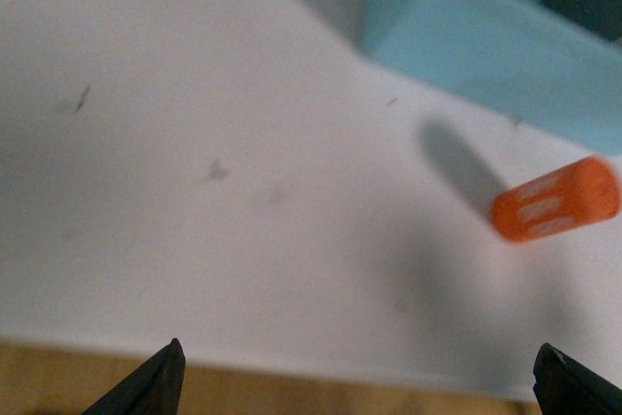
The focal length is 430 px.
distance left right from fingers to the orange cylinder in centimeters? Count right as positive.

17.3

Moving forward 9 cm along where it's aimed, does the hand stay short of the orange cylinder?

Yep.

